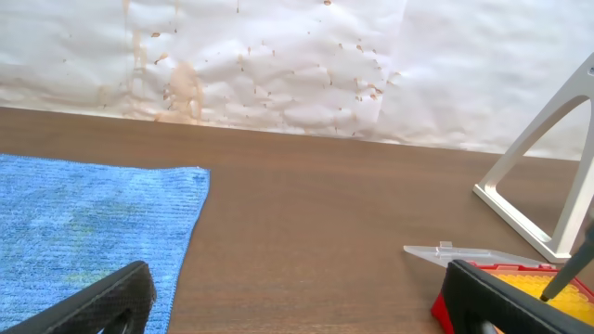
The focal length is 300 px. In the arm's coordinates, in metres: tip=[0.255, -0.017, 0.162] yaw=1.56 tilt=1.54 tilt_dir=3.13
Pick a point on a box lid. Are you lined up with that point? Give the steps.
Box lid: at (464, 253)
Spot straight below the gripper: below the image
Error right in the image ~ 0.228 m
Error up in the image ~ 0.220 m
Image right, in the arm's axes = (cos(yaw), sin(yaw)) = (cos(1.56), sin(1.56)) = (0.011, 1.000)
Image up, in the arm's axes = (-sin(yaw), cos(yaw)) = (-1.000, 0.011)
Move = error right * image right + error up * image up = 0.228 * (0.011, 1.000) + 0.220 * (-1.000, 0.011) = (-0.217, 0.230) m
Target = tip + move = (0.255, -0.017) + (-0.217, 0.230) = (0.038, 0.213) m
Distance to move = sqrt((-0.217)**2 + 0.230**2) = 0.316 m
Lined up (within 0.02 m)? 0.316 >= 0.02, so no
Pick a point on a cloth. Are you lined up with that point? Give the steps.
Cloth: at (83, 232)
Spot straight below the gripper: below the image
Error right in the image ~ -0.207 m
Error up in the image ~ 0.162 m
Image right, in the arm's axes = (cos(yaw), sin(yaw)) = (cos(1.56), sin(1.56)) = (0.011, 1.000)
Image up, in the arm's axes = (-sin(yaw), cos(yaw)) = (-1.000, 0.011)
Move = error right * image right + error up * image up = -0.207 * (0.011, 1.000) + 0.162 * (-1.000, 0.011) = (-0.164, -0.205) m
Target = tip + move = (0.255, -0.017) + (-0.164, -0.205) = (0.091, -0.222) m
Distance to move = sqrt((-0.164)**2 + (-0.205)**2) = 0.263 m
Lined up (within 0.02 m)? 0.263 >= 0.02, so no
